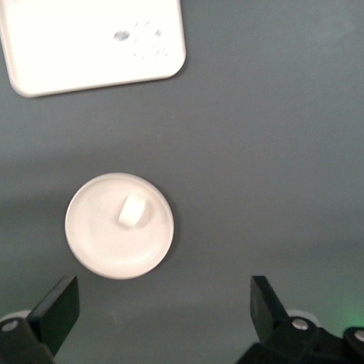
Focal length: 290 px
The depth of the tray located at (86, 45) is 504 mm.
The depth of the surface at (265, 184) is 546 mm.
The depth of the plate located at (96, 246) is 555 mm.
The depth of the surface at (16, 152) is 535 mm.
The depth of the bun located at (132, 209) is 505 mm.
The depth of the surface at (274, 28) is 500 mm.
